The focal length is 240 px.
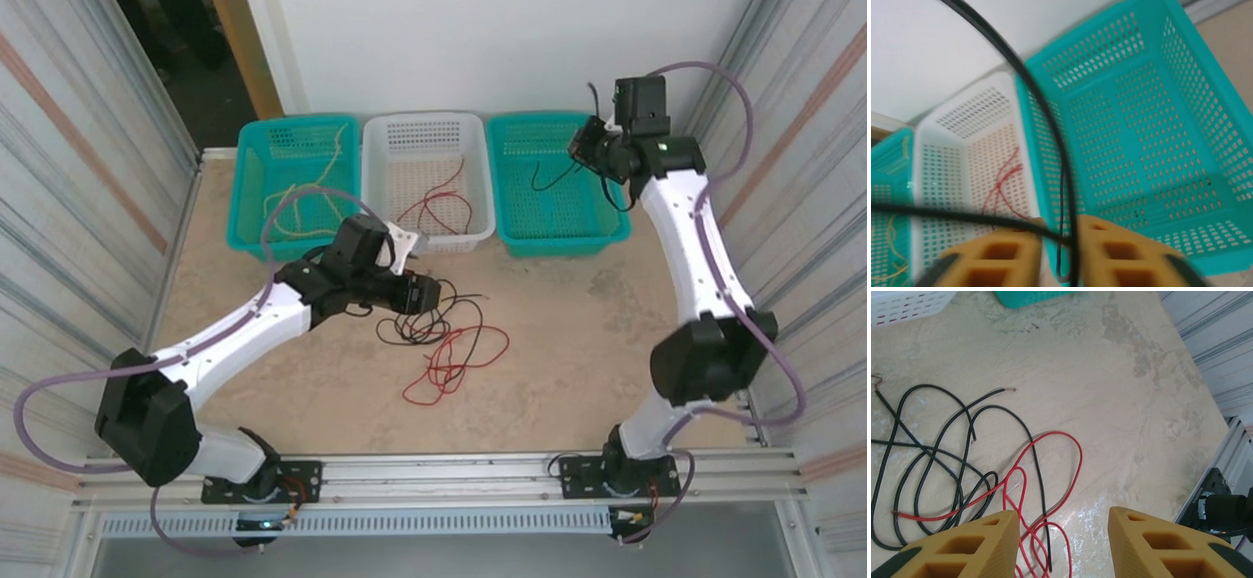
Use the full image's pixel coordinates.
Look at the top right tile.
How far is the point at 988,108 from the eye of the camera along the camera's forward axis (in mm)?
488

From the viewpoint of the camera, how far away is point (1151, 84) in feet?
1.298

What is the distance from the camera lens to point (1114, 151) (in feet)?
1.296

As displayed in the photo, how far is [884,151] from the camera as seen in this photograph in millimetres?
570

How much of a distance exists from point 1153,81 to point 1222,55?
0.349 feet

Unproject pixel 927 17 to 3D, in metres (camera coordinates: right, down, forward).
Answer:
(-0.219, -0.204, 0.384)

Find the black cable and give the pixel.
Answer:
[1052, 118]

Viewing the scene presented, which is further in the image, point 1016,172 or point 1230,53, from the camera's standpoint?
point 1016,172

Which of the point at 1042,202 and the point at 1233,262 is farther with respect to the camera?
the point at 1042,202

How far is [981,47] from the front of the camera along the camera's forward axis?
462mm

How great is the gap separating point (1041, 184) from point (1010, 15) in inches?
11.75

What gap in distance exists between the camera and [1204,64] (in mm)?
270

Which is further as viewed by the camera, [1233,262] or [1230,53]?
[1230,53]

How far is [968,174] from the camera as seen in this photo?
53.3cm

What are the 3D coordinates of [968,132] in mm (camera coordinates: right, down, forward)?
(-212, -22, 540)

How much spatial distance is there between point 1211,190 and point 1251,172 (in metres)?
0.078

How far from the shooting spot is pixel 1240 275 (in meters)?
0.286

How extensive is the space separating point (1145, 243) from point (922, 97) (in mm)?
633
